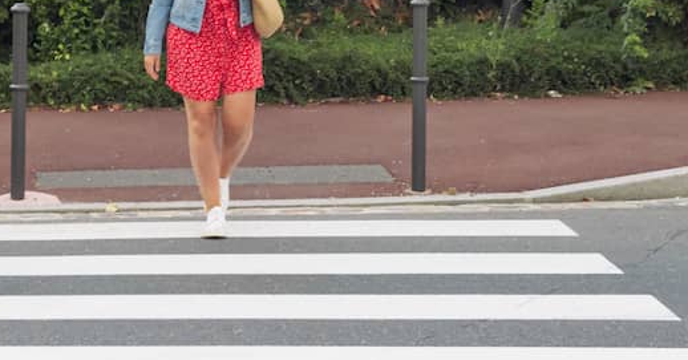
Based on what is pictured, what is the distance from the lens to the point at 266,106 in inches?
526

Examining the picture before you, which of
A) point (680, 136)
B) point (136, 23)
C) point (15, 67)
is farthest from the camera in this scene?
point (136, 23)

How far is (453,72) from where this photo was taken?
540 inches

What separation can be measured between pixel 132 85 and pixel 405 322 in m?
6.20

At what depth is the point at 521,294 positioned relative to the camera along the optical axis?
7.92 metres

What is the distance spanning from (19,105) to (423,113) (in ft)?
7.21

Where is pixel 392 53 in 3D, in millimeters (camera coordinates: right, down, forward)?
(356, -931, 13960)

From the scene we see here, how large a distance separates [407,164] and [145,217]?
2.02 m

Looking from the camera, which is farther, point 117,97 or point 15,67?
point 117,97

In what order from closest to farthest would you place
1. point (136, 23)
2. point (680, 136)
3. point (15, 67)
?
1. point (15, 67)
2. point (680, 136)
3. point (136, 23)

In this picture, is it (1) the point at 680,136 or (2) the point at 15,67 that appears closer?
(2) the point at 15,67

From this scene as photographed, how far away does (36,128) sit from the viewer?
12364 mm

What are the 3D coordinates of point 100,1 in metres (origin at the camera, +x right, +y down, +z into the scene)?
(-1.84, -1.34, 14.11)

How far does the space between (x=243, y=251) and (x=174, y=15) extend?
1193 mm

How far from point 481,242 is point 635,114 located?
13.6 ft

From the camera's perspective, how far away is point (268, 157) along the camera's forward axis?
37.4ft

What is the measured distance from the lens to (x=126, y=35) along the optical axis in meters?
14.1

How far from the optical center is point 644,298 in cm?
787

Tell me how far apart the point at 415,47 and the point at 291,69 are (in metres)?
3.29

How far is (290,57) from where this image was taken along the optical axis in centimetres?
1345

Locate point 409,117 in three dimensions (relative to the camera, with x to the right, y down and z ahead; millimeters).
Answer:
(447, -427, 12941)

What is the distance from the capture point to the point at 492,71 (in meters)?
13.8
